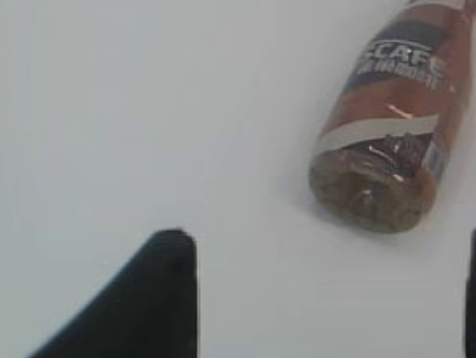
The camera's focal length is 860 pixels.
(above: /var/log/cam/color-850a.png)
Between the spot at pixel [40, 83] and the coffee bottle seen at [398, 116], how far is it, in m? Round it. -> about 0.18 metres
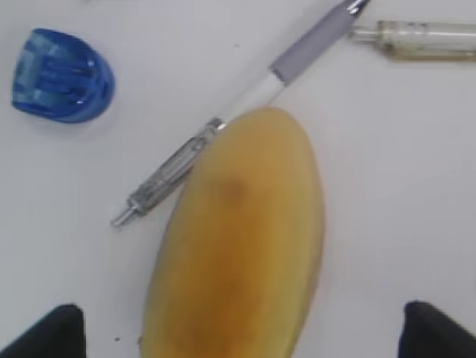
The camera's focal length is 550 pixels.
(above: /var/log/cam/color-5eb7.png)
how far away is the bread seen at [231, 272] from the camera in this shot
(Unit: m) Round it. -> about 0.18 metres
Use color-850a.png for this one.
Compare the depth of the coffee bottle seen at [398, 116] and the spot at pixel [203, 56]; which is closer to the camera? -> the coffee bottle seen at [398, 116]
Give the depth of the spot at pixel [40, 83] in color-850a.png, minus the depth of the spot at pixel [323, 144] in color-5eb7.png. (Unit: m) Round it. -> 0.19 metres
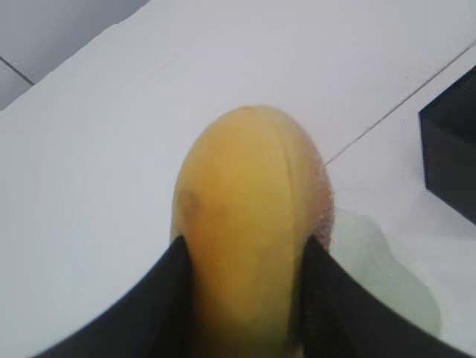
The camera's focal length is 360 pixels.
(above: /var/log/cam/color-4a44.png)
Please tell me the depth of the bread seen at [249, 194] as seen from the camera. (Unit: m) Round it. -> about 0.09 metres
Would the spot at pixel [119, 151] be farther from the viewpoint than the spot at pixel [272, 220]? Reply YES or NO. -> YES
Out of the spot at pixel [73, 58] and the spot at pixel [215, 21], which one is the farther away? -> the spot at pixel [73, 58]
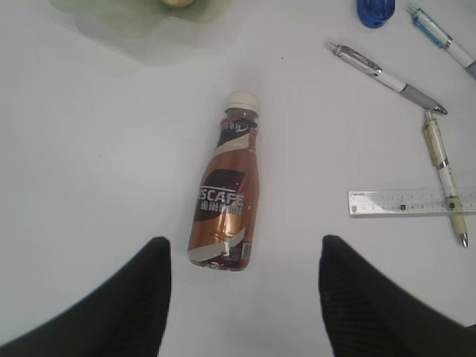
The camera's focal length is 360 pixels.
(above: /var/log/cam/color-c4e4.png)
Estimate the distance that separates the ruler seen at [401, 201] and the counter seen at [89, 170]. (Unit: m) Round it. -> about 0.32 metres
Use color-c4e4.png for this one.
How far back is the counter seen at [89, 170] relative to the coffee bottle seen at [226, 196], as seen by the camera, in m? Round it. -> about 0.05 metres
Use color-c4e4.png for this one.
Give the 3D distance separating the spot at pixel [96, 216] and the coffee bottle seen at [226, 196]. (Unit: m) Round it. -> about 0.14 metres
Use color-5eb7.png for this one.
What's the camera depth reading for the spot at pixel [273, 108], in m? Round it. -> about 0.24 metres
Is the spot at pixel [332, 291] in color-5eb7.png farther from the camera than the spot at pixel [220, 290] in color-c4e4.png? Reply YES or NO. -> NO
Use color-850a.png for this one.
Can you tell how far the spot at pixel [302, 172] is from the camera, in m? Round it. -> about 0.41 metres
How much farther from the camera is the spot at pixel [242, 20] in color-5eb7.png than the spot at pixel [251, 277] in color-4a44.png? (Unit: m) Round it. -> 0.16 metres
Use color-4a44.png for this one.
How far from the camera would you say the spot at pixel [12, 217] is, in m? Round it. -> about 0.60 metres
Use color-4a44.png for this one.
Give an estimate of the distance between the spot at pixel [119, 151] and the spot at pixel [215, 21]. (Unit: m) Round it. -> about 0.28 metres
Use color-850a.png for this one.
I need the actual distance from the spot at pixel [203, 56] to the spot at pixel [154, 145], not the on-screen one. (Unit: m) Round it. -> about 0.06 metres
